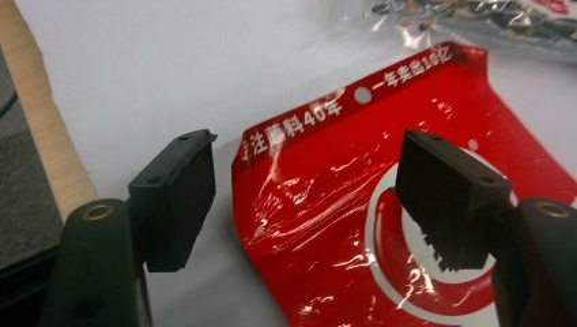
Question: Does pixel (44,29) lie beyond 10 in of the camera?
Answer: no

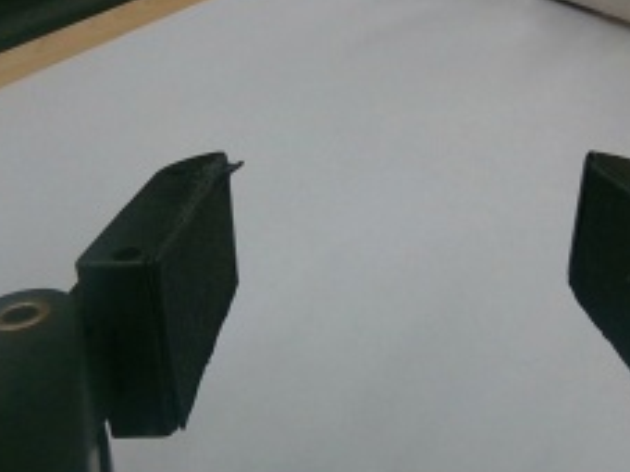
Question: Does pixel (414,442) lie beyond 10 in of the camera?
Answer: no

